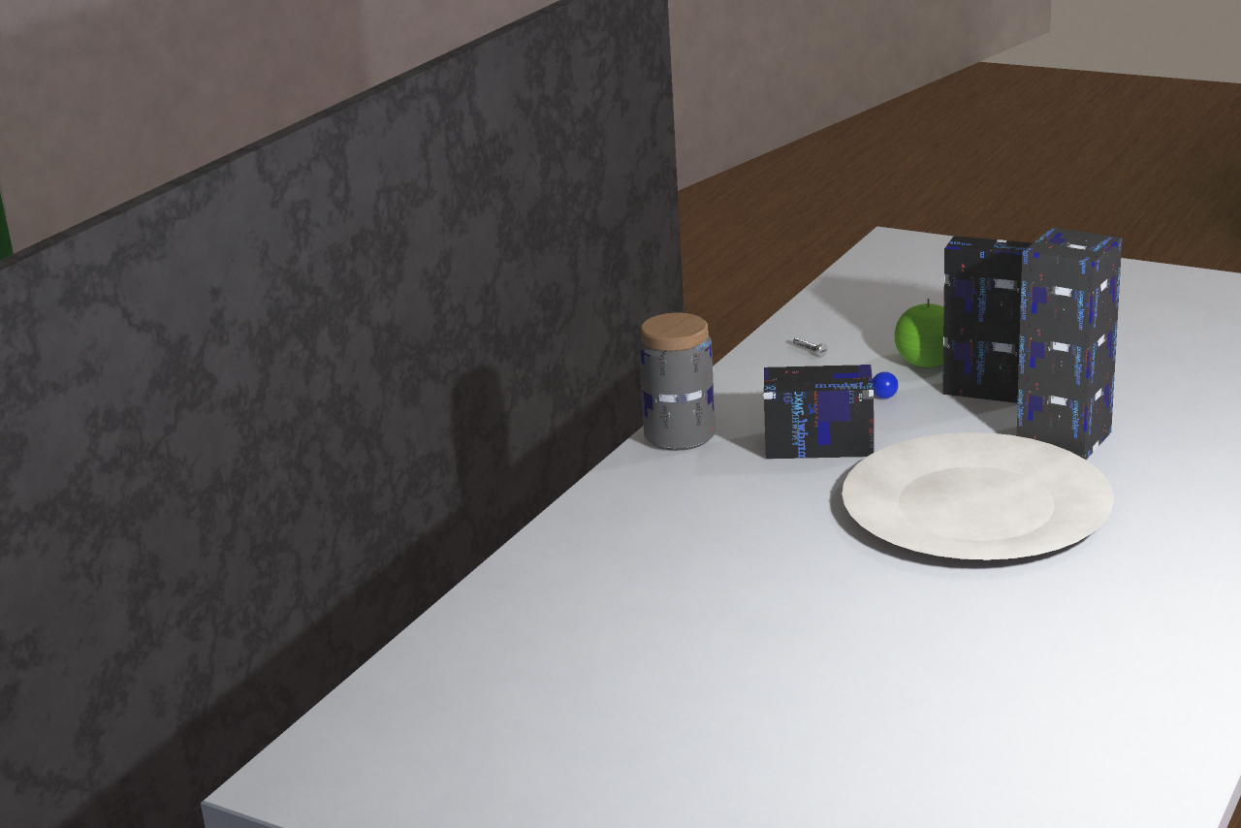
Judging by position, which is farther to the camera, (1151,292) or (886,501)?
(1151,292)

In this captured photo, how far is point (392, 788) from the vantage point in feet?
5.044

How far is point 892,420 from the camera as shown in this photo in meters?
2.079

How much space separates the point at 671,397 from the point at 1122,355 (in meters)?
0.556

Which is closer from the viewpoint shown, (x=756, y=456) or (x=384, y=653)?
(x=384, y=653)

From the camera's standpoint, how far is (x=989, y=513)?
1872 mm

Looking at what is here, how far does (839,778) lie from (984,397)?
709mm

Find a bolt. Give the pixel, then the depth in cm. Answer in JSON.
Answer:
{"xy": [811, 346], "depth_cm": 224.5}

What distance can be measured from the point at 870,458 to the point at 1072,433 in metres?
0.208

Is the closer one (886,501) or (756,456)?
(886,501)

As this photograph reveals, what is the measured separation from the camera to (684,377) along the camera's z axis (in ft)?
6.567

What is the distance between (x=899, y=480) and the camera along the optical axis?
1.939 m

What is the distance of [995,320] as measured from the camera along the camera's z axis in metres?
2.065

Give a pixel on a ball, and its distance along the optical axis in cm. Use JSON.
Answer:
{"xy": [885, 385], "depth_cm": 210.9}

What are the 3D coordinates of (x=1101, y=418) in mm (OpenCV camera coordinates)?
(501, 5, 1982)

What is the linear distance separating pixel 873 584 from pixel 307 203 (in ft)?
2.402

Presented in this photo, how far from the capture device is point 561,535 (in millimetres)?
1894

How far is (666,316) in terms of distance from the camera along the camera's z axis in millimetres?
2039

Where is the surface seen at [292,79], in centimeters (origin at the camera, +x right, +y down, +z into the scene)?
(-76.6, -78.2, 444.7)
